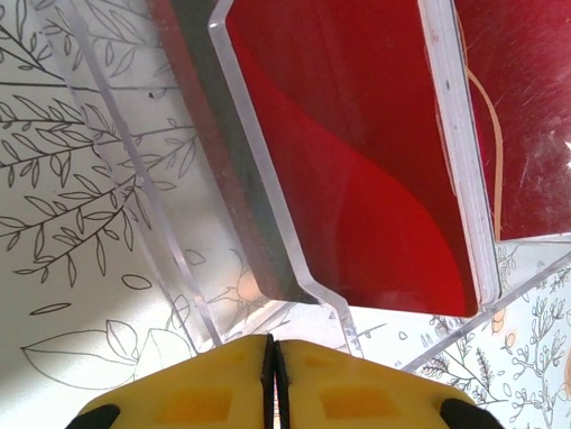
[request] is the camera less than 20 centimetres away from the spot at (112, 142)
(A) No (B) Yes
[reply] (B)
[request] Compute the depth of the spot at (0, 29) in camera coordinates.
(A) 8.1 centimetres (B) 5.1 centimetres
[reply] (A)
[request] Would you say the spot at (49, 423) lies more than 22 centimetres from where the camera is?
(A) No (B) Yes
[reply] (A)
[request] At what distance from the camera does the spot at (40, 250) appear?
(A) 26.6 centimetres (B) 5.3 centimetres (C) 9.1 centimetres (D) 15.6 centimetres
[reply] (C)
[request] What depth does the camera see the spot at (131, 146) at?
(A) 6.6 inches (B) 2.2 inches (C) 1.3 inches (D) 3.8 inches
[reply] (D)
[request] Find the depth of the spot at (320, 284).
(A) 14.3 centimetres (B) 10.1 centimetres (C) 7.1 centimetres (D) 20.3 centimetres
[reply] (B)
